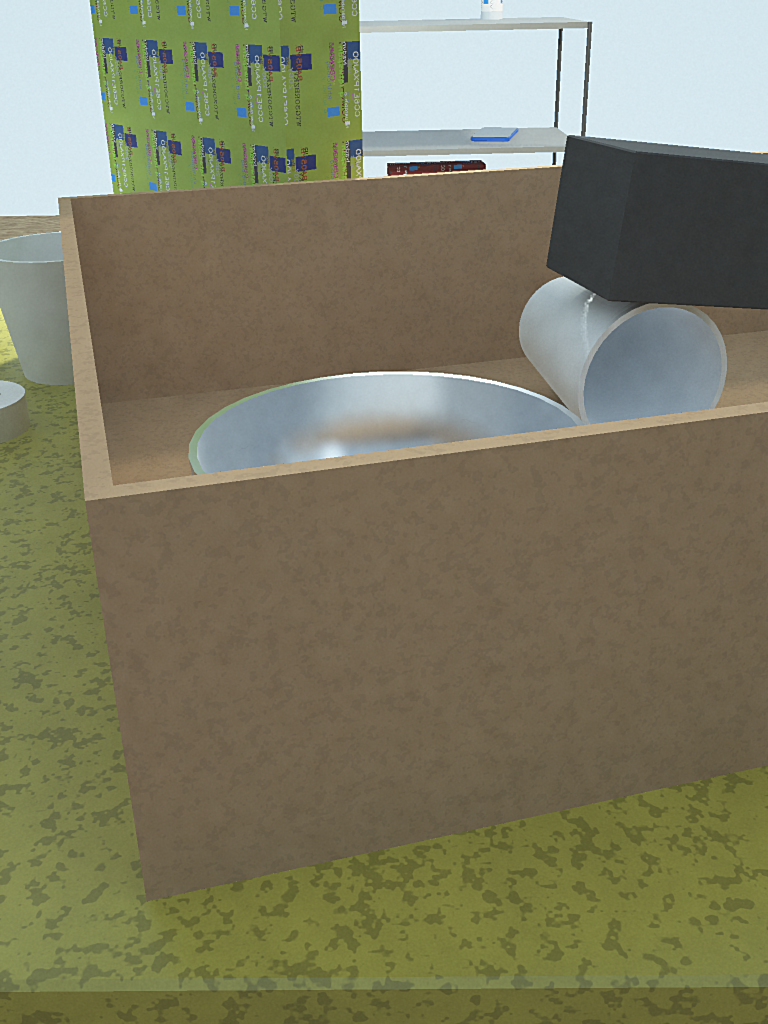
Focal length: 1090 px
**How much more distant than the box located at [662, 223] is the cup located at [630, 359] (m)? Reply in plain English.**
The gap is 0.116 metres.

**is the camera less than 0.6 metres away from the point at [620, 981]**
yep

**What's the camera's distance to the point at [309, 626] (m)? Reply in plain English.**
Around 0.272 metres.

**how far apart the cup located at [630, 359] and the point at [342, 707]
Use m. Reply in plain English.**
The distance is about 0.378 metres.

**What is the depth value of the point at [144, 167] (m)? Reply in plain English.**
Around 0.727 metres.

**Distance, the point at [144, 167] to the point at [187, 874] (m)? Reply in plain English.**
About 0.553 metres apart.

